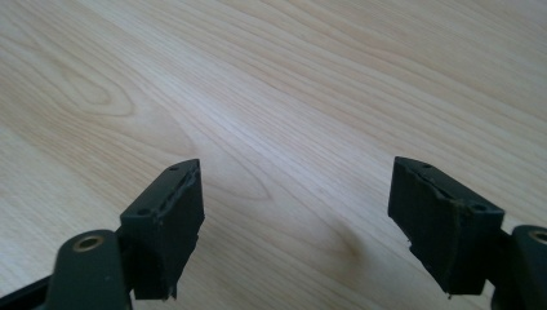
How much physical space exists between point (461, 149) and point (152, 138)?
0.153 m

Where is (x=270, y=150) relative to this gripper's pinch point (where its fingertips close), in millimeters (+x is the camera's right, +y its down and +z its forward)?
(-10, -9, 18)

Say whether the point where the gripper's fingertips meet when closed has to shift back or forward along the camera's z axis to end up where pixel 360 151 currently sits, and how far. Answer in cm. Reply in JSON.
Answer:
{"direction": "forward", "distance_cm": 2.4}

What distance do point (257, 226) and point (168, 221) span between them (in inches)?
2.05

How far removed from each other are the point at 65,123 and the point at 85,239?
0.090 metres

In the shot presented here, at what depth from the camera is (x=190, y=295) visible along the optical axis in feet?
0.320

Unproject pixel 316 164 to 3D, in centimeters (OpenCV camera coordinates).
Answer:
(2.0, 0.5, 13.0)

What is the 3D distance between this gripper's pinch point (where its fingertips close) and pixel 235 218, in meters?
0.031

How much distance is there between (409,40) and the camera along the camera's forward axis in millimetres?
185

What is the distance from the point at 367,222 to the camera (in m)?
0.119

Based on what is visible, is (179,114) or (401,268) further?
(179,114)

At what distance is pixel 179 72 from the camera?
0.485ft

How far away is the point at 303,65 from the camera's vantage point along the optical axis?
0.162m

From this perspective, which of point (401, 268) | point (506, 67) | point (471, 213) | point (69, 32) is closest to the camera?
point (471, 213)

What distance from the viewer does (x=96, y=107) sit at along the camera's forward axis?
0.131 metres

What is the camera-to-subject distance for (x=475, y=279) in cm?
6.6

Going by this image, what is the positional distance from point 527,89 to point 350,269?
16.8 centimetres

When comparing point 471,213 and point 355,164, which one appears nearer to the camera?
point 471,213

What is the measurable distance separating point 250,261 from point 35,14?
7.07 inches

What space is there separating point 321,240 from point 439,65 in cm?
14.0

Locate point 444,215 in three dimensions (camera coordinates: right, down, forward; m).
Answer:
(0.042, 0.015, 0.068)

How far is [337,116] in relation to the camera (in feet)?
0.477

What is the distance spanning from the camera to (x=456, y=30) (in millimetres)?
197

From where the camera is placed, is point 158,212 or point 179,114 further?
point 179,114

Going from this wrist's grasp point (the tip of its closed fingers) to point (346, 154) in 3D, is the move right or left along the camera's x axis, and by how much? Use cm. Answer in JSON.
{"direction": "right", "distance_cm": 2.6}

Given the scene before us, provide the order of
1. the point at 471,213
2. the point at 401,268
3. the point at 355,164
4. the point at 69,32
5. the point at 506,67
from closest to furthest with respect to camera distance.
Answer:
the point at 471,213, the point at 401,268, the point at 355,164, the point at 69,32, the point at 506,67

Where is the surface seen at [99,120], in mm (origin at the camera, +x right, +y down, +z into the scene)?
(-79, -16, 128)
